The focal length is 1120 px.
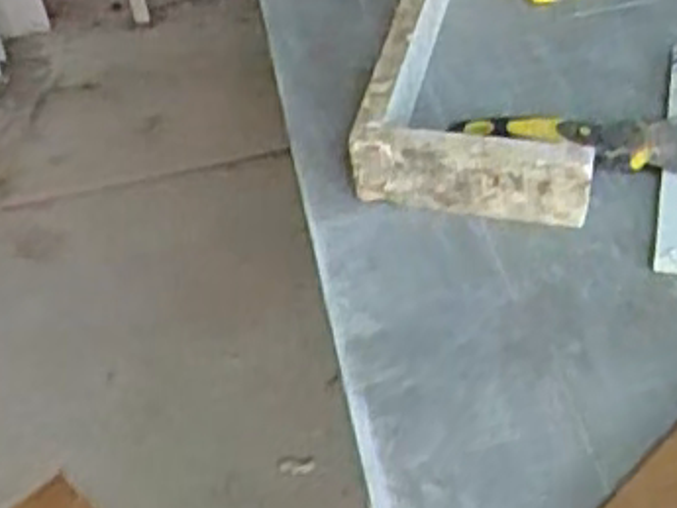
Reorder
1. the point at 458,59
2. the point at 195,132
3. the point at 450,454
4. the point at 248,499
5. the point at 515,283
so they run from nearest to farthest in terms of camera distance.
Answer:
the point at 450,454
the point at 515,283
the point at 458,59
the point at 248,499
the point at 195,132

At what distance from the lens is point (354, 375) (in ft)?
1.70

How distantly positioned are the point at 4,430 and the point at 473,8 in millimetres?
1041

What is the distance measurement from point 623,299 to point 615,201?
59 millimetres

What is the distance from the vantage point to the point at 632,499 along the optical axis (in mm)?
450

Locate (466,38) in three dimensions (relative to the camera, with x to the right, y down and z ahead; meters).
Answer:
(0.079, -0.134, 0.692)

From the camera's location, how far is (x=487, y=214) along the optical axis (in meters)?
0.57

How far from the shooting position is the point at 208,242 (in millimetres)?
1658

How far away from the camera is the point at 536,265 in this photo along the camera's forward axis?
54.7 cm

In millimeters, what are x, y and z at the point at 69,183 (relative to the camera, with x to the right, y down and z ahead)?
(-411, -108, 1739)

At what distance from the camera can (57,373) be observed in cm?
157.5

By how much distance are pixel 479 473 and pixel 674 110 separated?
243mm

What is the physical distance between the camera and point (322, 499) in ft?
4.47

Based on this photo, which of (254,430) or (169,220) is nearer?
(254,430)

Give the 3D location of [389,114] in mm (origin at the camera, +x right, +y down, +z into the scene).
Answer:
(27, -73, 582)

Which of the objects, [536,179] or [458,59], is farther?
[458,59]

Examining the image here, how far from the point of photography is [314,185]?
592 mm

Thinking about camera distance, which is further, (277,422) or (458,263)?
(277,422)

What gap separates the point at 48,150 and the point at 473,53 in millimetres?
1207

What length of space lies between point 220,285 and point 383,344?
1.10 m

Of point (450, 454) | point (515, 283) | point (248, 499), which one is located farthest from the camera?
point (248, 499)

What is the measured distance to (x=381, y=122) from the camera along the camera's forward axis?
1.871 ft

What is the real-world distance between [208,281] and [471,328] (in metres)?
1.12
